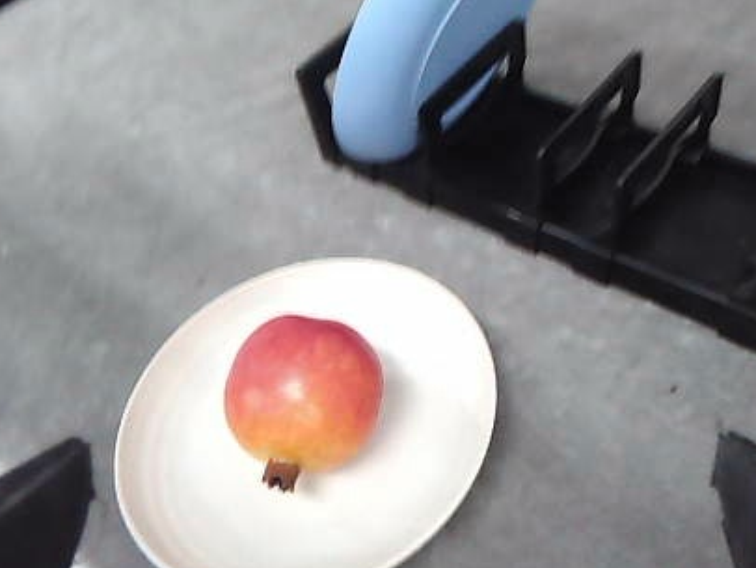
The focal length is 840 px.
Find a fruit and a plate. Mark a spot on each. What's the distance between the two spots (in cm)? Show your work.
Fruit: pixel (304, 393), depth ≈ 39.1 cm
Plate: pixel (425, 470), depth ≈ 42.3 cm
Gap across the image ≈ 7.2 cm
Depth gap = 42.3 − 39.1 = 3.2 cm
Straight-line distance = √(gap across the image² + depth gap²) = √(7.2² + 3.2²) = 7.9 cm
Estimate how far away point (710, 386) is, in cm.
43.3
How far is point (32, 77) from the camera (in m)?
0.766
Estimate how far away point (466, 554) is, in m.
0.396
